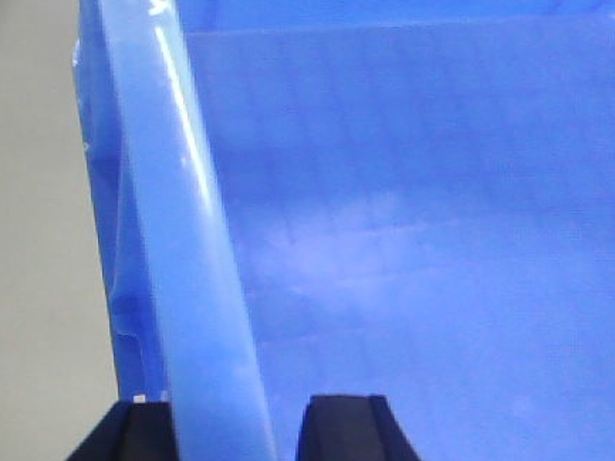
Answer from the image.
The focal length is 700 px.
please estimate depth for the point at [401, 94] Looks like 0.355 m.
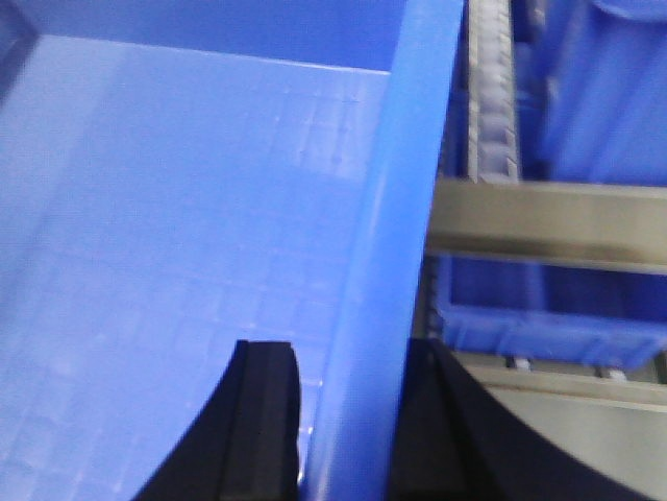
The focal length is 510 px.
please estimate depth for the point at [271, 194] Looks like 0.297 m.
